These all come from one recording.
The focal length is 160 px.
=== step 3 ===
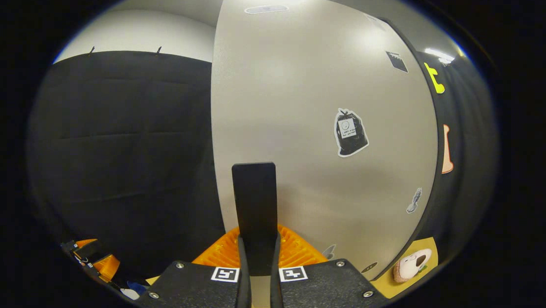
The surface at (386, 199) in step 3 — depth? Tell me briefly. 0.139 m.
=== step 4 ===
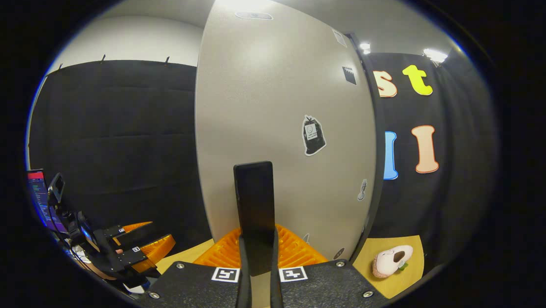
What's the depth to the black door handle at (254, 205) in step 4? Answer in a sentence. The black door handle at (254, 205) in step 4 sits about 0.119 m away.
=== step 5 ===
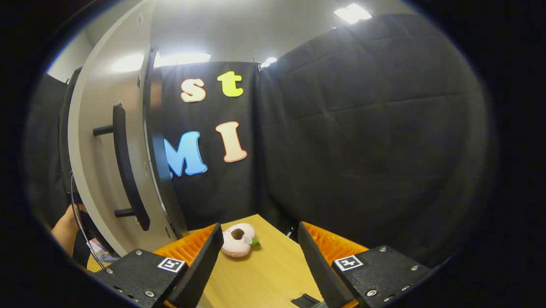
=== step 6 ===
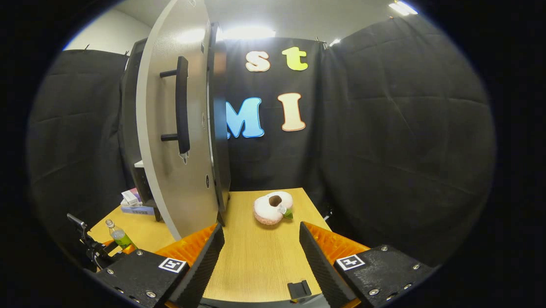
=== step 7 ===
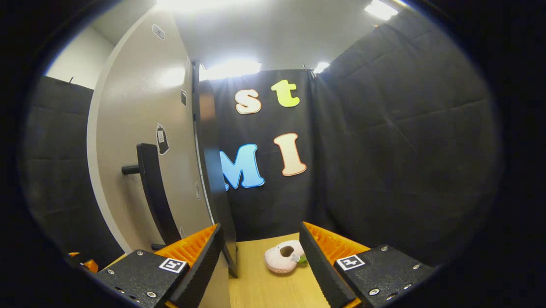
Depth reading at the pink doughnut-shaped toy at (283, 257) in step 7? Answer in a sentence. I'd say 0.523 m.
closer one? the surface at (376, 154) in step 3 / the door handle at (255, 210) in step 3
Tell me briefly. The door handle at (255, 210) in step 3, I think.
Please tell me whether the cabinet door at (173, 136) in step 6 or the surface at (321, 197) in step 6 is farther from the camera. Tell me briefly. Farther: the surface at (321, 197) in step 6
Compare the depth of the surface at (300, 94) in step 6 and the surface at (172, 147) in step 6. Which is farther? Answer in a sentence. I think the surface at (300, 94) in step 6.
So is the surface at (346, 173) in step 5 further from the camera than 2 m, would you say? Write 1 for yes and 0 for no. 0
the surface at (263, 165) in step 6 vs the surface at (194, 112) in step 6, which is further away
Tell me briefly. The surface at (263, 165) in step 6, by depth.
